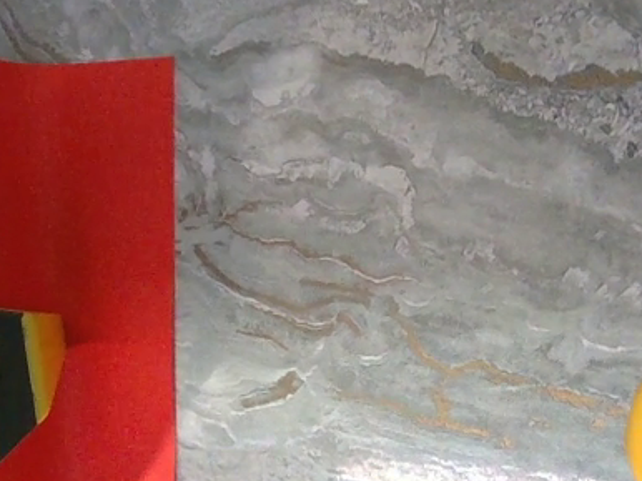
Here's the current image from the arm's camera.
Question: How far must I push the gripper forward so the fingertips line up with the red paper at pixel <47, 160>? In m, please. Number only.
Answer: 0.149

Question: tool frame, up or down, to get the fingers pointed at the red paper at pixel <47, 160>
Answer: down

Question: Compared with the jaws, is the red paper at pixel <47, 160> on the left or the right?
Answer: left

